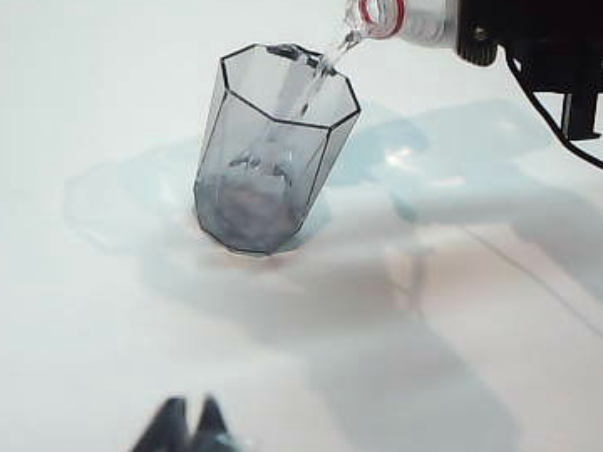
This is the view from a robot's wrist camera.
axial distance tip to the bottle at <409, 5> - 344 mm.
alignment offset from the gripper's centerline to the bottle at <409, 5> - 87 mm to the right and 70 mm down.
